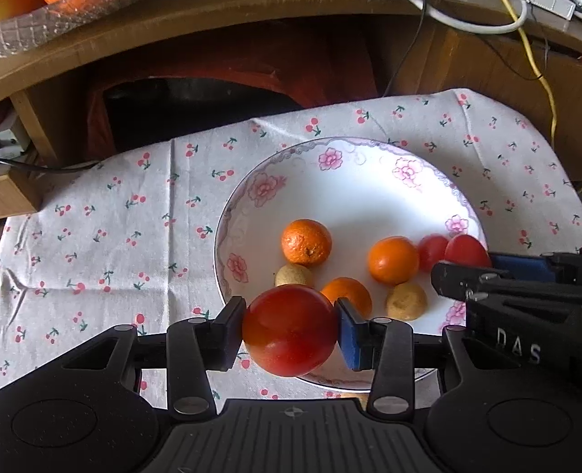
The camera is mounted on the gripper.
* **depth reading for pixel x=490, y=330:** 0.092 metres
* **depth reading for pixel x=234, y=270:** 0.212 metres
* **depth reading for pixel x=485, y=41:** 0.234 metres
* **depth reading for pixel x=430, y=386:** 0.194 metres
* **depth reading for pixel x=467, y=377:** 0.066 metres
